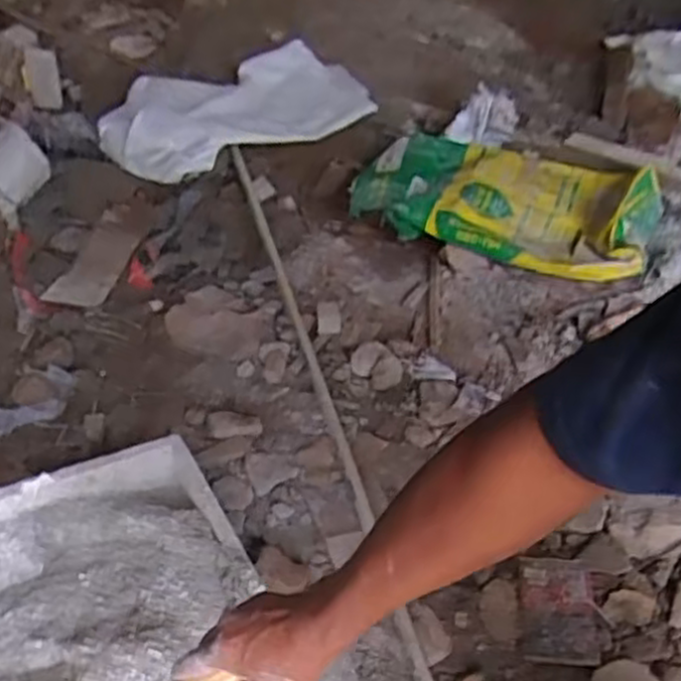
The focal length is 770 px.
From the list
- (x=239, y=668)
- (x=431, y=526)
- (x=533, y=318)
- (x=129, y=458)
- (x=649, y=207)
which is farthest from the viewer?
(x=649, y=207)

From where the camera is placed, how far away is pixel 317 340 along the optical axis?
1368 mm

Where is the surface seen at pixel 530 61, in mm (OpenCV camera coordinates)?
(489, -680, 2156)

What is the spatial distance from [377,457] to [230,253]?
0.638m

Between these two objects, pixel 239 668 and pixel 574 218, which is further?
pixel 574 218

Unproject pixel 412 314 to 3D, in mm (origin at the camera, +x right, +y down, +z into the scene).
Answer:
(133, -35, 1442)

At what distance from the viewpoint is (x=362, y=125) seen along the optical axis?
1.869 m

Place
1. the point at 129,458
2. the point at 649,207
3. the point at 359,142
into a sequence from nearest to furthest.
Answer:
the point at 129,458, the point at 649,207, the point at 359,142

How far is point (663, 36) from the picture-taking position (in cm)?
195.9

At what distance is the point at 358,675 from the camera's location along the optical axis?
2.839ft

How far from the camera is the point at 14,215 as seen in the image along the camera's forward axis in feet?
5.608

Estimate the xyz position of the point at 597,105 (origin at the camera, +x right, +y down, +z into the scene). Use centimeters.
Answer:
(64.0, -55.3, 206.8)

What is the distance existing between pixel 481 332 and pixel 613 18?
1.538m

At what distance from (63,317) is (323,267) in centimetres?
48.9

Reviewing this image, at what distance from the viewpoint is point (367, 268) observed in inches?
60.54

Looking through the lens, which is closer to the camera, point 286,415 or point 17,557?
point 17,557

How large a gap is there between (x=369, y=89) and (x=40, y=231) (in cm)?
80.9

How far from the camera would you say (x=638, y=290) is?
141.9 cm

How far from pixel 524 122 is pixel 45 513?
1363 mm

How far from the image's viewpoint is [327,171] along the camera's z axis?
1798 millimetres

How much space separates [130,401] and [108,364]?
0.359 ft

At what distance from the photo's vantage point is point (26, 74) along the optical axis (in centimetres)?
198.5

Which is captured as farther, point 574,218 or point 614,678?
point 574,218
